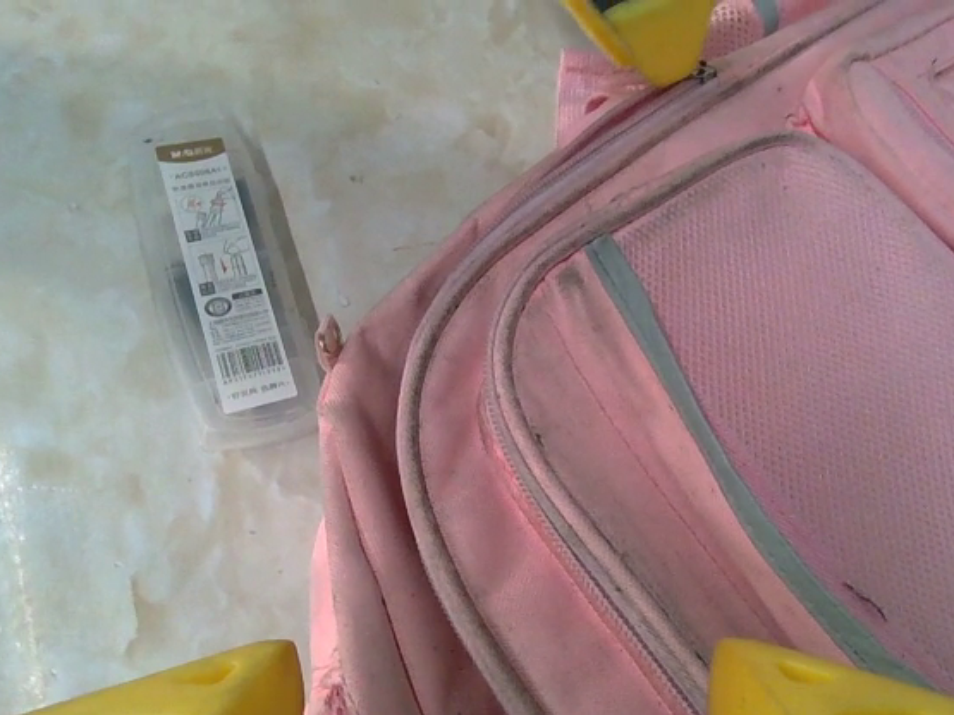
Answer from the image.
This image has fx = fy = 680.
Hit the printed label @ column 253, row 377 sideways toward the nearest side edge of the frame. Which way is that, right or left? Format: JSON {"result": "left"}
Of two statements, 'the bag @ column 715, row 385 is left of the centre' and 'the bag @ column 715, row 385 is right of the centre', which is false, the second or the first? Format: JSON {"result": "the first"}
